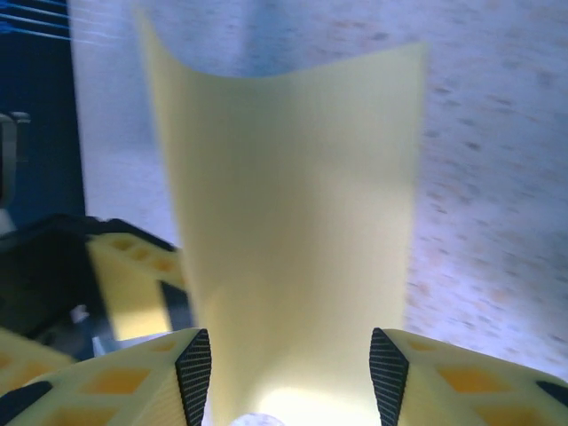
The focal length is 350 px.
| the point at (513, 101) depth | 9.4 cm |
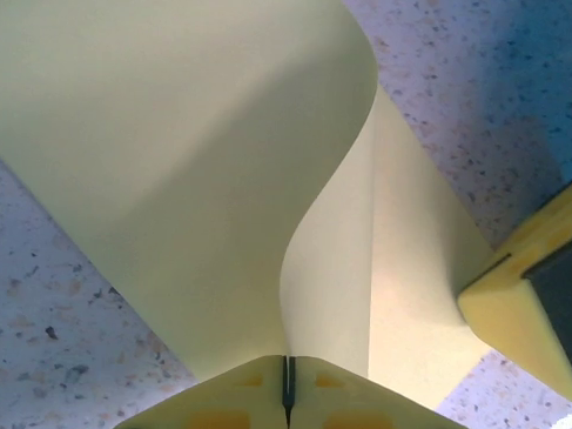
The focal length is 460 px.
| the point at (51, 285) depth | 11.3 cm |
